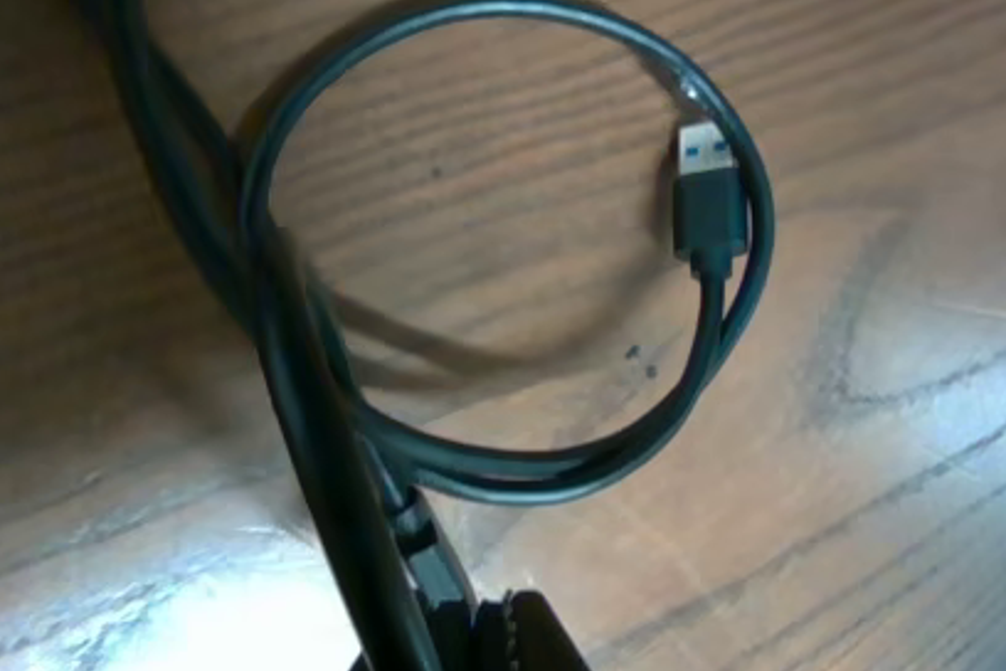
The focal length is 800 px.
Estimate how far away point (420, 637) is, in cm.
7.2
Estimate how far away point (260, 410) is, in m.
0.142
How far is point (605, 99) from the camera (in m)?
0.167
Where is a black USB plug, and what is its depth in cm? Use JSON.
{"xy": [706, 186], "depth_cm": 17.2}
